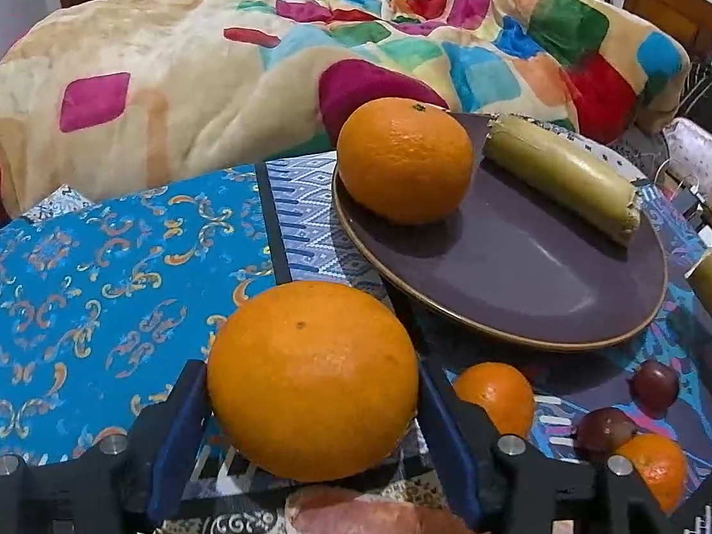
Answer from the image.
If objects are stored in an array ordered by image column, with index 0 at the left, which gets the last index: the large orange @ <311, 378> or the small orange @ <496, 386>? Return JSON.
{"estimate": "the small orange"}
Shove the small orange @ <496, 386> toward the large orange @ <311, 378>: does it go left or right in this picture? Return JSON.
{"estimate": "left"}
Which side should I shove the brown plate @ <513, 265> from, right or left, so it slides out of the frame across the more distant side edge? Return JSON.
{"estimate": "right"}
